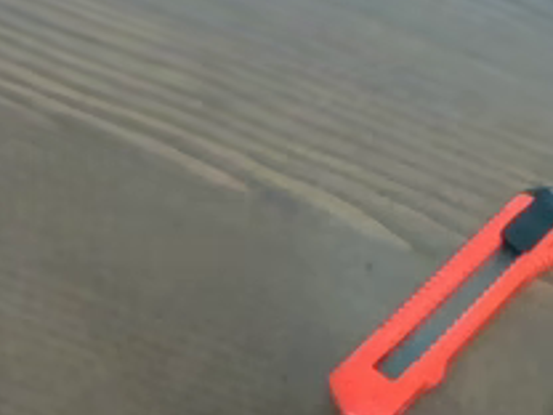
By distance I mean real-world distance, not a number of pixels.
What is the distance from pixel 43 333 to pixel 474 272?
140 millimetres

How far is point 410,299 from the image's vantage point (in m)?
0.29

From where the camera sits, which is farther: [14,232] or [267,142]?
[267,142]

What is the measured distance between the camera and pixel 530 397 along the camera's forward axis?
27.2 cm

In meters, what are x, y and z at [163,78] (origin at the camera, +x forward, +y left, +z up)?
(0.370, 0.042, 0.051)

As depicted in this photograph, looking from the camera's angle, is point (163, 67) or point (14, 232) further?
point (163, 67)

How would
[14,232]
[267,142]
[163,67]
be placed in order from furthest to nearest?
[163,67] > [267,142] > [14,232]

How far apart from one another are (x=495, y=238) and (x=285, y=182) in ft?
0.27

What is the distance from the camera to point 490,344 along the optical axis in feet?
0.94

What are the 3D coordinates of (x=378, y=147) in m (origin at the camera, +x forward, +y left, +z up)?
(0.357, -0.043, 0.024)

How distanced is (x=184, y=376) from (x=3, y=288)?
2.45 inches

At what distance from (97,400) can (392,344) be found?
0.09m

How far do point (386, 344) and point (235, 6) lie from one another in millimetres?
204

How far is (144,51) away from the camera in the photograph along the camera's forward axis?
382 mm

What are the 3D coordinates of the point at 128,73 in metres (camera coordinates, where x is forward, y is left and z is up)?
(0.370, 0.055, 0.052)

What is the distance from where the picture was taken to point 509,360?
0.28 metres

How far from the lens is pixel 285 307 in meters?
0.29

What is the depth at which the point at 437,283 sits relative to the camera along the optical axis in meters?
0.29

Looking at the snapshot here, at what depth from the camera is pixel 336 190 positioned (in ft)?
1.10

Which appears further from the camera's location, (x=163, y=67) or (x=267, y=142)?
(x=163, y=67)

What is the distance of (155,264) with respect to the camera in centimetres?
29.8

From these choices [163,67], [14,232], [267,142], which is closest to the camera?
[14,232]

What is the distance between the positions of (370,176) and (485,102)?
0.08m
